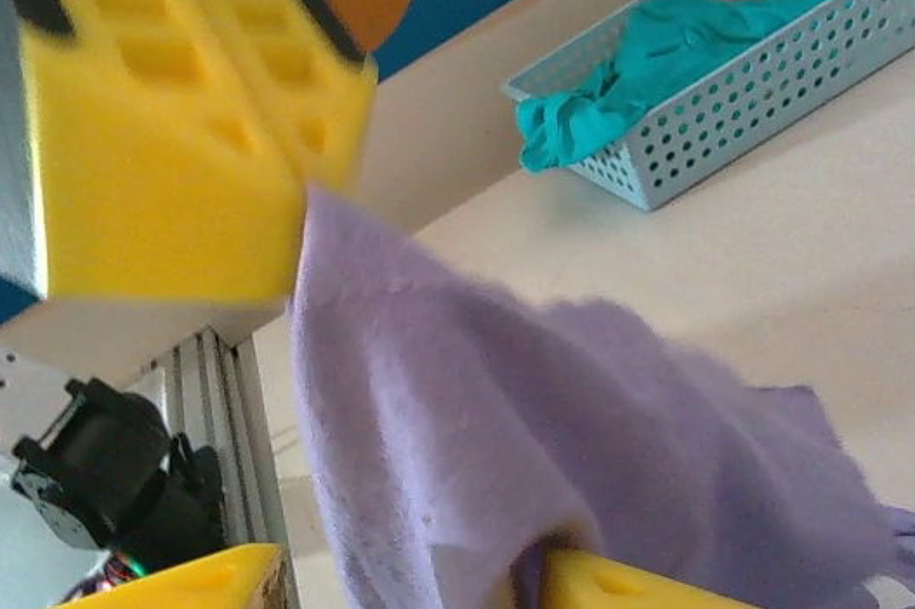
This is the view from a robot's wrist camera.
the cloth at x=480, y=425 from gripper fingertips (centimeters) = 2.7
